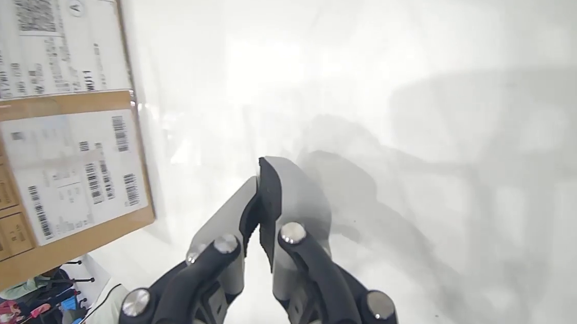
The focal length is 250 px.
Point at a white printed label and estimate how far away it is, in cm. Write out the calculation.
Position in the image: (76, 168)
Edge pixels: (64, 115), (96, 224)
Size in pixels = √((96 - 64)² + (224 - 115)²) = 114 px
Real size ≈ 9.7 cm
Depth = focal length · real size / size in pixels = 250 · 9.7 / 114 = 21.3 cm
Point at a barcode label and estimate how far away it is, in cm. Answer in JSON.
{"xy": [33, 192], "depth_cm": 18.0}
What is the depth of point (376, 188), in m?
0.116
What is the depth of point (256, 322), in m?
0.213
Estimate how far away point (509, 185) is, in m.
0.082
